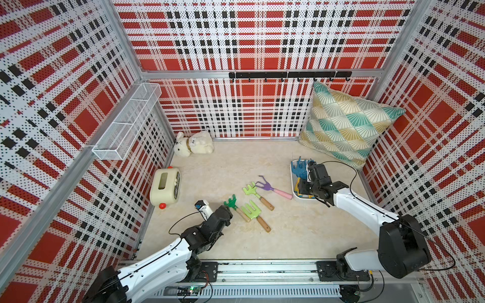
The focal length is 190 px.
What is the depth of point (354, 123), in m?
0.894
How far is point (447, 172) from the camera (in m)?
0.640
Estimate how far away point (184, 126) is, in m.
1.213
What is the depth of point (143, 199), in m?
0.952
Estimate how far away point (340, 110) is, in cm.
91.6
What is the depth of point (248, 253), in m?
0.806
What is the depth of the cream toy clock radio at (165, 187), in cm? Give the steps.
Physical size: about 20.7 cm
Opposite edges: (165, 167), (165, 207)
Size in the image = 207 - 167 = 40 px
Distance = focal length * physical size / size in the image = 190 * 20.7 / 40 = 98.3 cm
